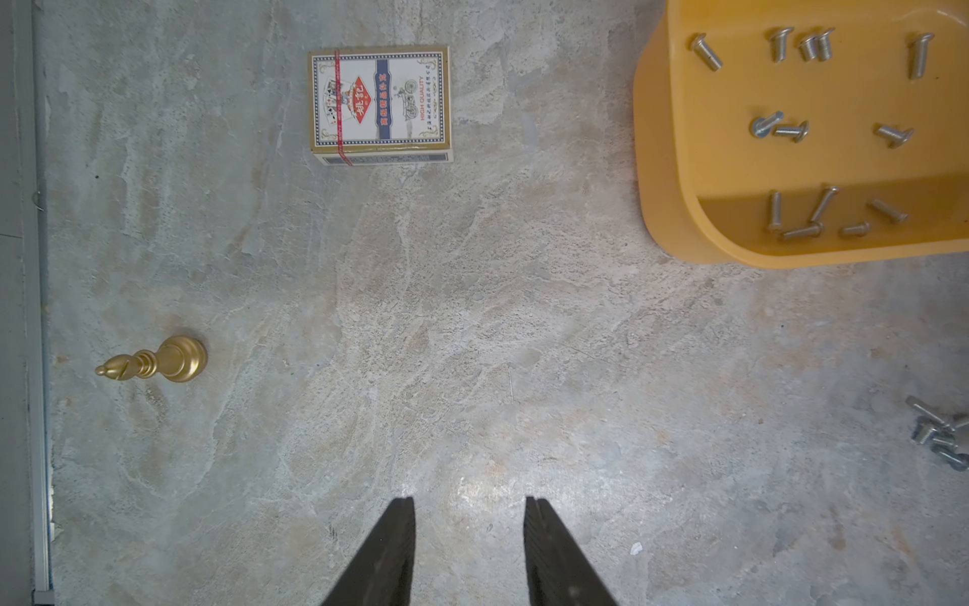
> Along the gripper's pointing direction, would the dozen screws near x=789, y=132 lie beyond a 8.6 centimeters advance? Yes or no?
yes
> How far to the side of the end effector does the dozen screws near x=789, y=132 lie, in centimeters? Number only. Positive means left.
-20.1
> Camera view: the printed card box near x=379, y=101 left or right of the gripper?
left
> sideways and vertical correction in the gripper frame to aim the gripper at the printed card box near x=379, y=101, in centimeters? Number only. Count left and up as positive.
[5.6, 10.5]
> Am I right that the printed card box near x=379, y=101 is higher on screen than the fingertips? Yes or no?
yes
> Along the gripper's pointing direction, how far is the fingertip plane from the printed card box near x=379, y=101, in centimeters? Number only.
17.8
